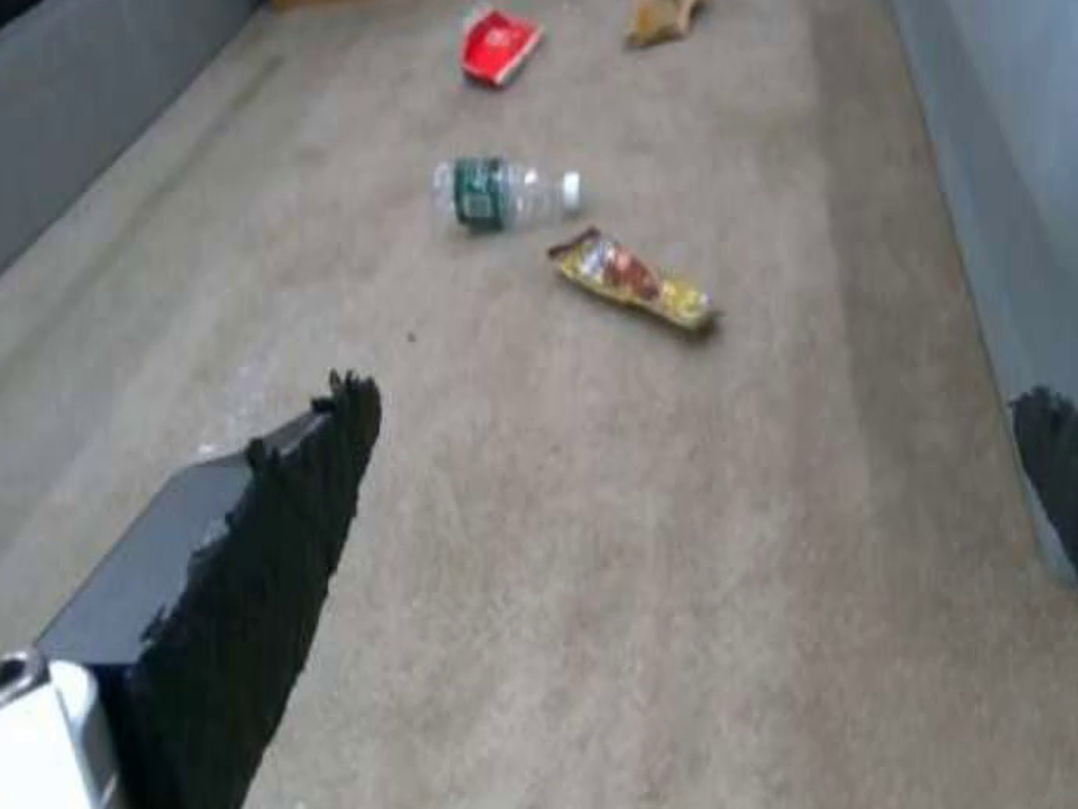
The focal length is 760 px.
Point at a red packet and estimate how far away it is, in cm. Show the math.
Location: (499, 39)
Opposite edges: (462, 37), (526, 58)
Apparent size = sqrt((526 - 462)^2 + (58 - 37)^2) = 67 px
Actual size: about 10.2 cm
Depth = focal length * actual size / apparent size = 760 * 10.2 / 67 = 115.7 cm
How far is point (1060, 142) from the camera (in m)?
0.412
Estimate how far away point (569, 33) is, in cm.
127.2
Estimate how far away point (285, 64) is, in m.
1.367
